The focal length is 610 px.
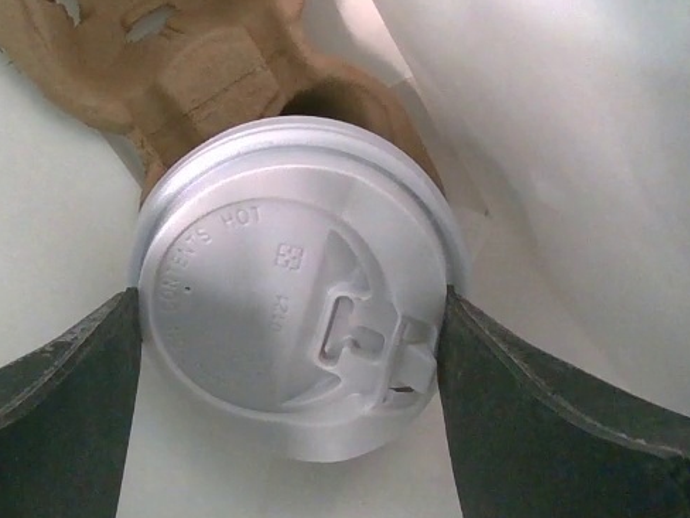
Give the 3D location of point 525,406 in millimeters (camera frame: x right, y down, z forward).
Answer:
(27, 22, 94)

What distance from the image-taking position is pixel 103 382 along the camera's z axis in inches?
4.36

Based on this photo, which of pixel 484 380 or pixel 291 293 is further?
pixel 291 293

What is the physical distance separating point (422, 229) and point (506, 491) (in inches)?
2.24

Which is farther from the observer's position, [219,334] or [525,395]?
[219,334]

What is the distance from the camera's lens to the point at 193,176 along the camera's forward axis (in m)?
0.135

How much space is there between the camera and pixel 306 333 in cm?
14.7

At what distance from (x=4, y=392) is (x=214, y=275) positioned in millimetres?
61

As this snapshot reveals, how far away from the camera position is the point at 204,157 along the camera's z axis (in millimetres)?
135

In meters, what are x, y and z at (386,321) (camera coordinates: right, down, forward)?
(0.009, 0.015, 0.145)

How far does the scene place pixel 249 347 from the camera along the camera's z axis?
0.148m

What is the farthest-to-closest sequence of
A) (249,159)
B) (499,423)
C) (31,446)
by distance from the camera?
(249,159), (499,423), (31,446)

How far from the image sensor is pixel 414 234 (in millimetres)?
137

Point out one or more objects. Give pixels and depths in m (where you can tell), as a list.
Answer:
- takeout coffee [300,278]: 0.141 m
- brown cardboard carrier [159,23]

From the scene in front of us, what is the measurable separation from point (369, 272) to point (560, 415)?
0.065 metres

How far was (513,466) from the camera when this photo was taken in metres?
0.099

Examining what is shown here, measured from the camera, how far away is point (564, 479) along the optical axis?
0.082 meters

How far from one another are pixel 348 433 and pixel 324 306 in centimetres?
3.6
